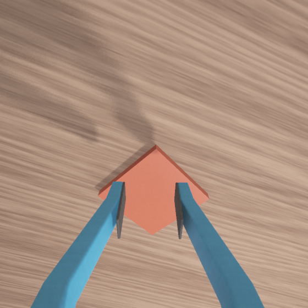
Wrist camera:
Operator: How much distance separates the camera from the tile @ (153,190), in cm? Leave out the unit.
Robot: 23.1
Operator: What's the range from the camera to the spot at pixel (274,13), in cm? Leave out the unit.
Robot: 16.0
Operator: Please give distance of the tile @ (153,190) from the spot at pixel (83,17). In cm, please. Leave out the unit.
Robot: 15.8
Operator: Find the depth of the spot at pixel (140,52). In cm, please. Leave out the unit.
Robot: 17.3
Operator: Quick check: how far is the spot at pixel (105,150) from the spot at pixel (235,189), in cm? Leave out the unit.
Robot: 14.0
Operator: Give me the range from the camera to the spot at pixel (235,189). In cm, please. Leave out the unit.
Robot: 24.1
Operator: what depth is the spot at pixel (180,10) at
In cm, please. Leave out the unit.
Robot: 15.9
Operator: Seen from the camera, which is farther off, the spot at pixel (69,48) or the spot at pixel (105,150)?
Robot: spot at pixel (105,150)
